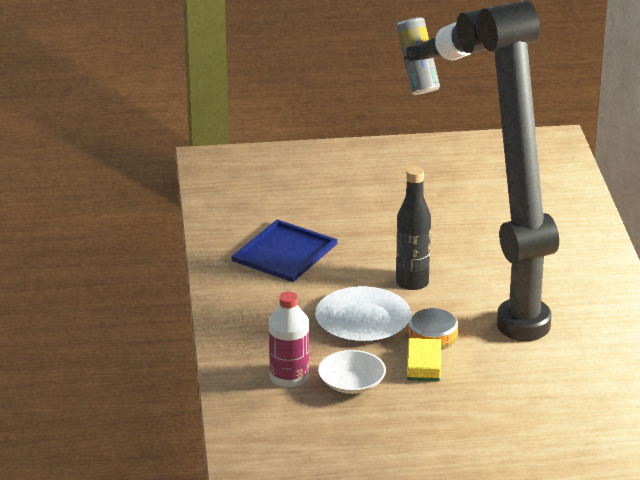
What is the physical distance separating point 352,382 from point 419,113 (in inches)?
95.61

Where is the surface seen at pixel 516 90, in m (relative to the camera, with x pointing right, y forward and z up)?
(0.323, 3.373, 0.246)

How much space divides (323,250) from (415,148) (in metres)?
0.43

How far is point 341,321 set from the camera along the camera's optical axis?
358.0 cm

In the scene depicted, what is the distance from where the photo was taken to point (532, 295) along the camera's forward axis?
350.6cm

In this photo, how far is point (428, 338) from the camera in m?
3.50

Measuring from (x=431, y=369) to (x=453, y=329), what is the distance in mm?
114

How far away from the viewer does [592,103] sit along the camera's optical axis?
5.82 m

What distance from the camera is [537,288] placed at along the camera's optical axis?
137.95 inches

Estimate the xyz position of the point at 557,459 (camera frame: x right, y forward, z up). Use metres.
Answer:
(0.378, 3.261, -0.349)

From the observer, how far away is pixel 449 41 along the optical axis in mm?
3577

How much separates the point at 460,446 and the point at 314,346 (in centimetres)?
36.4

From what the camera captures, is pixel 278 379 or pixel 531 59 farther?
pixel 531 59

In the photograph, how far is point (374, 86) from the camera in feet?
19.39

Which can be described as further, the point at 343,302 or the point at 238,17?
the point at 238,17

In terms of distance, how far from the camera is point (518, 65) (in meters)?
3.36

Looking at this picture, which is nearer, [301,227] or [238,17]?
[301,227]

